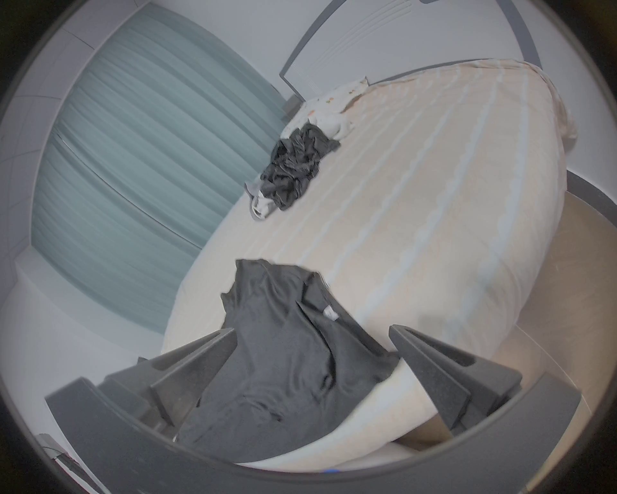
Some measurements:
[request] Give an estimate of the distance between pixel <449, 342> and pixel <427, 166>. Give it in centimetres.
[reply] Roughly 23.2 cm in a straight line.
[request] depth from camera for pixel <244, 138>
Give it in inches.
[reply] Roughly 51.7 in.
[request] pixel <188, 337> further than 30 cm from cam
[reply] yes
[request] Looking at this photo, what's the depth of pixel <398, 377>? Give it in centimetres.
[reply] It's roughly 11.4 cm from the lens.
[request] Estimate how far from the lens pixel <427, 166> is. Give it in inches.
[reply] It's about 8.0 in away.
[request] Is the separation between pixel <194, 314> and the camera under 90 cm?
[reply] yes
